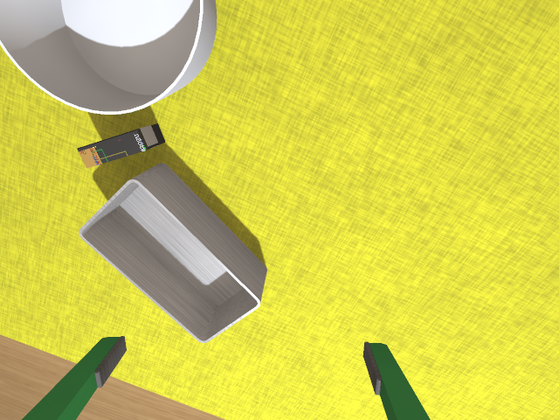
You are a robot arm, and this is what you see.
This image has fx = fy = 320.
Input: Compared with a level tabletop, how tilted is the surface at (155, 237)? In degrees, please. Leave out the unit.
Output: 0
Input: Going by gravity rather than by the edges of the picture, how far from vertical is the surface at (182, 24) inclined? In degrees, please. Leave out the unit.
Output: 90
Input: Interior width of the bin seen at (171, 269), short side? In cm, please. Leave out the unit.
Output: 7
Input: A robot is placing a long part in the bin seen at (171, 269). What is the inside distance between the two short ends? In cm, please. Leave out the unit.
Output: 14
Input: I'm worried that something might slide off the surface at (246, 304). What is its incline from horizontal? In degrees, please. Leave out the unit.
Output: 90
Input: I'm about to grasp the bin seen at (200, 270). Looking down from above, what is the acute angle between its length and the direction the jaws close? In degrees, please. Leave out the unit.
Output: 49
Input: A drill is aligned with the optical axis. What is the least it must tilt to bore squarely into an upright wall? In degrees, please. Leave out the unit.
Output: 68
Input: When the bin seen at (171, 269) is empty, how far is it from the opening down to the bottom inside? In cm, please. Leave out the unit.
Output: 5
